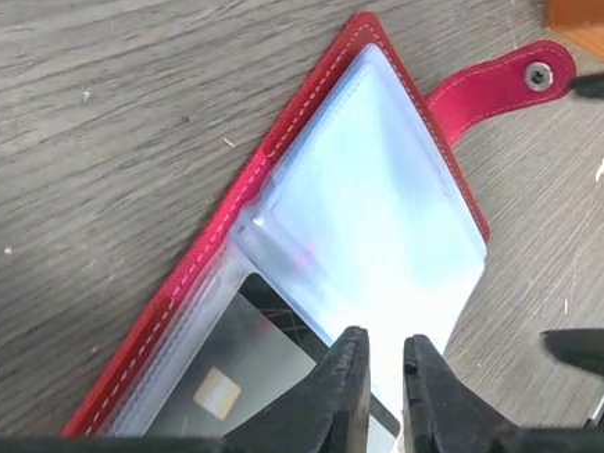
Find the distance between the point at <64, 257> and the camera.
A. 3.0 in
B. 7.8 in
C. 4.8 in
D. 12.6 in
-> C.
how far apart the point at <550, 121> and the point at <254, 332>
A. 3.8 in
B. 0.9 in
C. 7.9 in
D. 1.8 in
-> C.
How much larger is the depth of the point at <500, 318> than that of the point at <60, 416>?
A. 5.2 in
B. 11.0 in
C. 49.1 in
D. 23.3 in
-> A.
Estimate the real-world distance between the point at <60, 416> and the point at <64, 257>.
A. 2.5 in
B. 1.8 in
C. 1.2 in
-> C.
How far is the point at <254, 332> from where the picture was taken?
A. 5.8 in
B. 58.4 in
C. 12.6 in
D. 27.1 in
-> A.
Say which is nearer to the lens: the point at <550, 121> or the point at <450, 413>.
A. the point at <550, 121>
B. the point at <450, 413>
-> B.
depth from camera for the point at <558, 410>
A. 12.5 in
B. 18.6 in
-> A.
